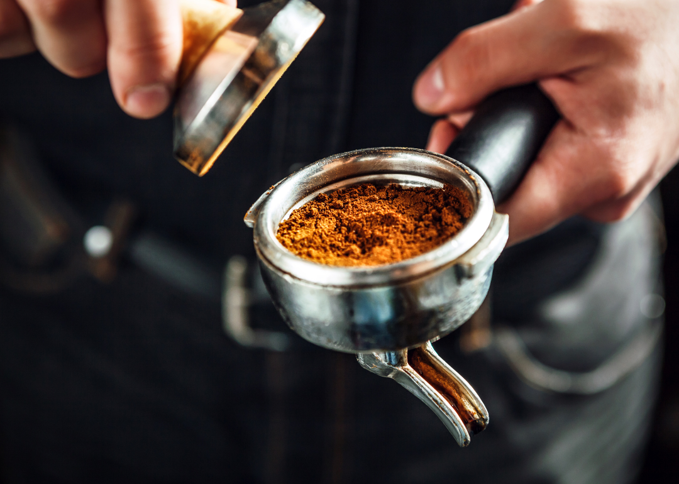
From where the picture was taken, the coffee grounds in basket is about 24.9 cm away.
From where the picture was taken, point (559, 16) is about 31.0 cm away.
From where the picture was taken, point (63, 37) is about 27.8 cm away.
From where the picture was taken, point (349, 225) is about 25.1 cm away.
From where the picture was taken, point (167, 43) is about 26.8 cm away.
